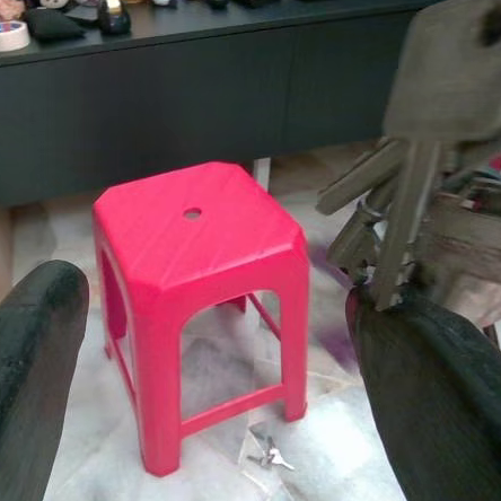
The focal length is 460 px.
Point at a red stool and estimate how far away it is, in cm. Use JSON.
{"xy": [195, 238], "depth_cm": 64.9}
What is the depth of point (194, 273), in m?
0.599
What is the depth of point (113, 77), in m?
0.979
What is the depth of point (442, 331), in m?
0.074
